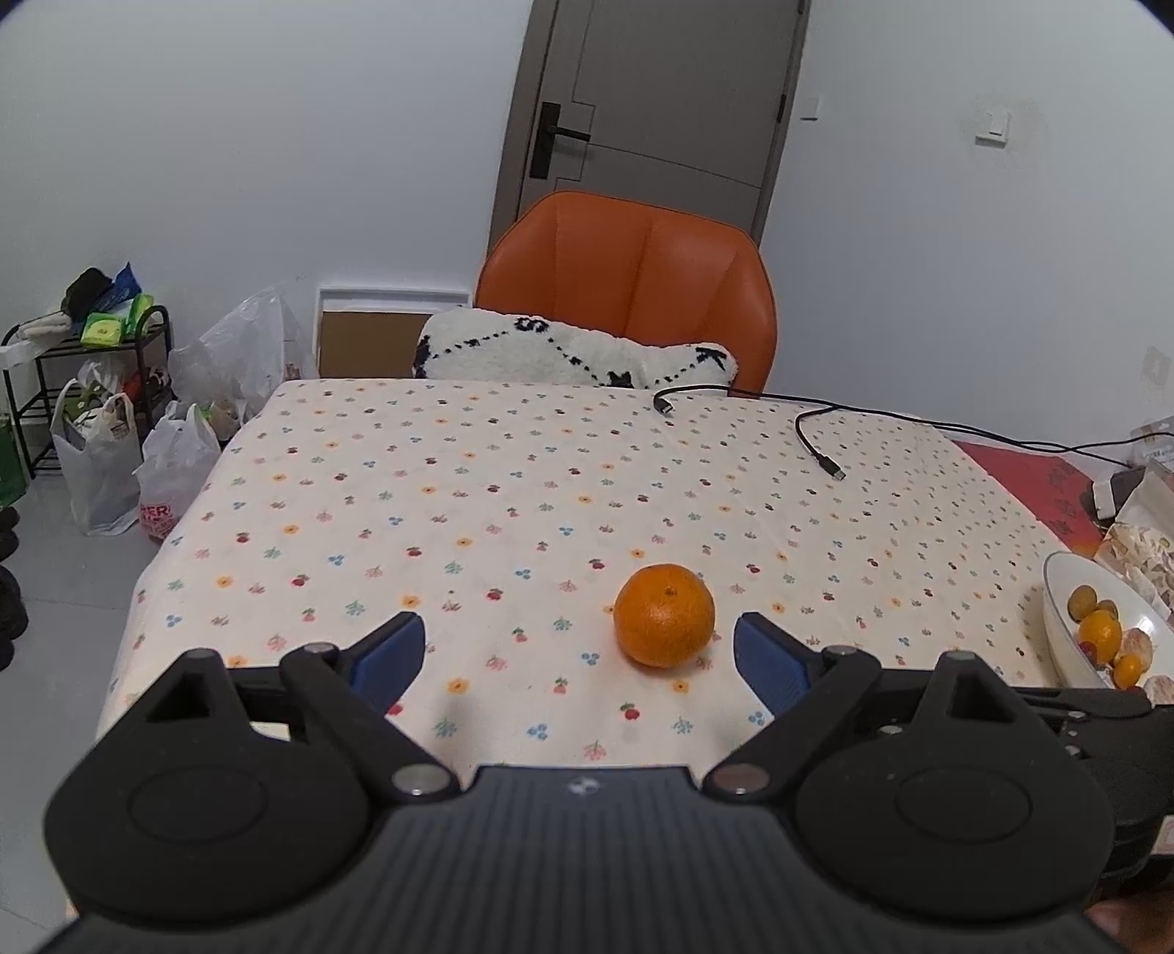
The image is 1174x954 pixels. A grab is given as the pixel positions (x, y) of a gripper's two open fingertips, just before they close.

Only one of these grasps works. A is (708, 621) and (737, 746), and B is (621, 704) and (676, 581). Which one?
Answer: B

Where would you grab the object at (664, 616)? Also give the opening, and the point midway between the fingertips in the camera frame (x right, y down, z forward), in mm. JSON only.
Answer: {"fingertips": [[586, 610], [726, 662]], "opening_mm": 64, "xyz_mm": [30, 62, 224]}

